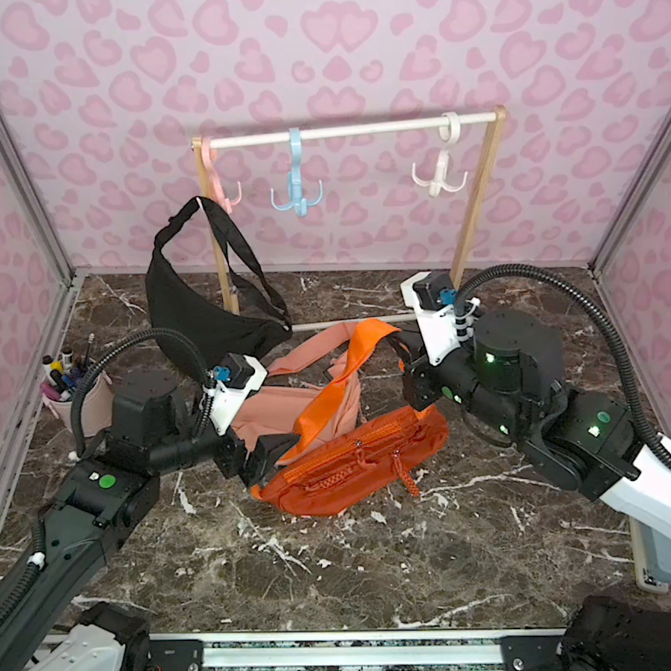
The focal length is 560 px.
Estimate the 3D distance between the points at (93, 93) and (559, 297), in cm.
98.7
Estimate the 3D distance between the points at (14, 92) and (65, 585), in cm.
81.9
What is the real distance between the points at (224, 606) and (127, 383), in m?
0.415
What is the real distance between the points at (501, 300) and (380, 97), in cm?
48.8
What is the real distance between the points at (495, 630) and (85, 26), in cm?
108.9
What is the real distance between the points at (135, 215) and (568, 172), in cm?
87.4
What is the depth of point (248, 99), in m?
0.979
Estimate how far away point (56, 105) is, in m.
0.977
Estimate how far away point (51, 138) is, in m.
1.019
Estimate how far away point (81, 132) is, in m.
1.015
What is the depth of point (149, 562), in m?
0.846
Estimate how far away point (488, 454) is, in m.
0.951
